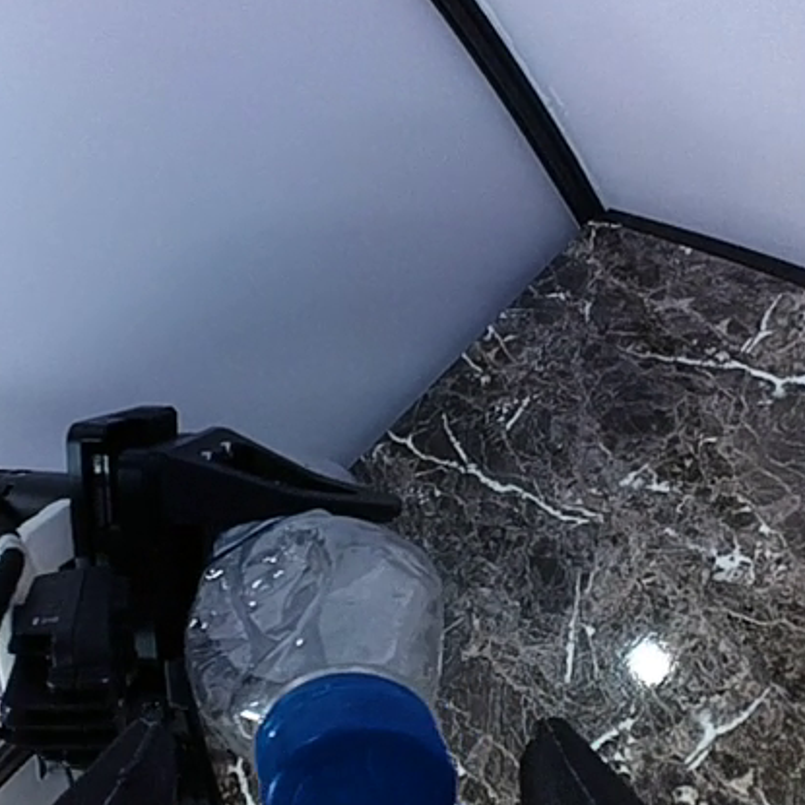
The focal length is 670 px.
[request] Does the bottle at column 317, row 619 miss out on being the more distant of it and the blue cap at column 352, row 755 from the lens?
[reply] No
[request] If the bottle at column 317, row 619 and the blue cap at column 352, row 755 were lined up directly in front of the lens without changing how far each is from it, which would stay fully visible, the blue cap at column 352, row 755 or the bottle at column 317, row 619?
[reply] The blue cap
